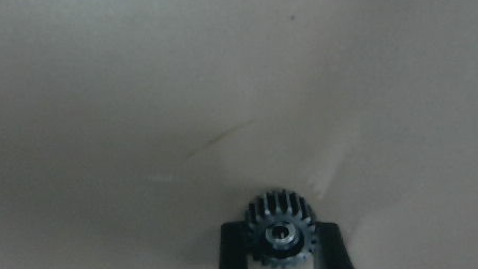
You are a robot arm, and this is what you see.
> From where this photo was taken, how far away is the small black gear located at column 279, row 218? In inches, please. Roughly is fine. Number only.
6
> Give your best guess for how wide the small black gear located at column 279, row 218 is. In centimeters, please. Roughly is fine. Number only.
2
